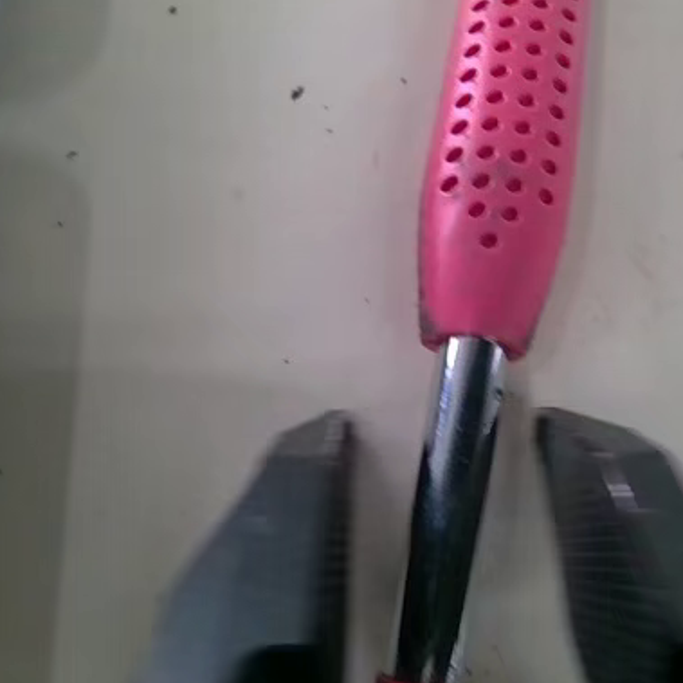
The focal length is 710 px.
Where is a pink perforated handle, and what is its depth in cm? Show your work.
Pixel: (500, 172)
Edge pixels: (434, 138), (574, 153)
Apparent size = sqrt((574 - 434)^2 + (153 - 138)^2) = 141 px
Real size ≈ 2.0 cm
Depth = focal length * real size / apparent size = 710 * 2.0 / 141 = 10.1 cm
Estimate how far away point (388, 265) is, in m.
0.111
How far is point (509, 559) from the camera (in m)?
0.100
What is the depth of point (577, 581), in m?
0.082
